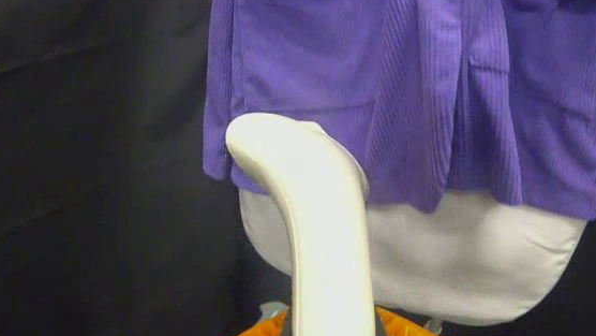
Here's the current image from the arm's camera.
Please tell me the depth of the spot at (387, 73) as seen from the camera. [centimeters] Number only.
23.9
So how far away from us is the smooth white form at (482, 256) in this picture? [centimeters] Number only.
25.1
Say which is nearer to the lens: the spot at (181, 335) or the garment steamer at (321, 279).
garment steamer at (321, 279)
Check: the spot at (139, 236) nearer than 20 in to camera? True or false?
False
